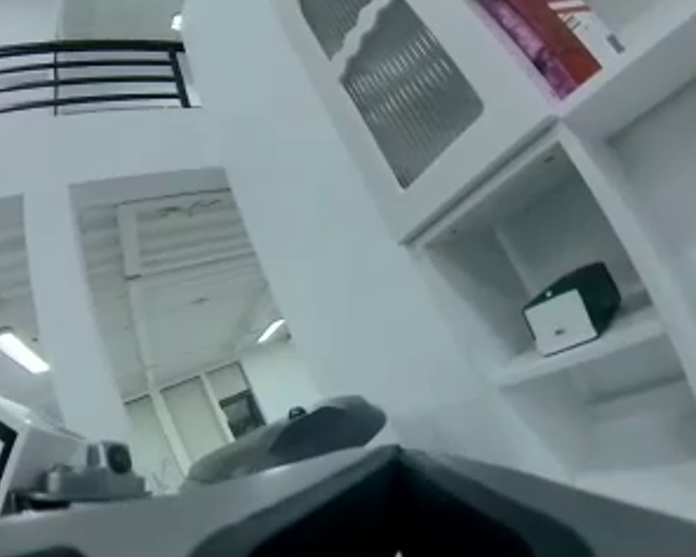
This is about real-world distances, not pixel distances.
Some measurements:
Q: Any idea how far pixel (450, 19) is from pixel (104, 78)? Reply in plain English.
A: Somewhere around 2.549 m.
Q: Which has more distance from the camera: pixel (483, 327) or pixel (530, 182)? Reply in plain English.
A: Pixel (483, 327), I'd say.
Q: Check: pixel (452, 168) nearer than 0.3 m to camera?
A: Nope
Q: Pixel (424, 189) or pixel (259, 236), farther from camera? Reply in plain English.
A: Looks like pixel (259, 236).
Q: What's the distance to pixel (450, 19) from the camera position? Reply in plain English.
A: 0.381 m, roughly.
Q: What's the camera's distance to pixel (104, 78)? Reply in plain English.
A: Pixel (104, 78) sits about 1.987 m away.
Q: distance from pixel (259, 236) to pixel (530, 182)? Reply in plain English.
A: About 1.402 m.
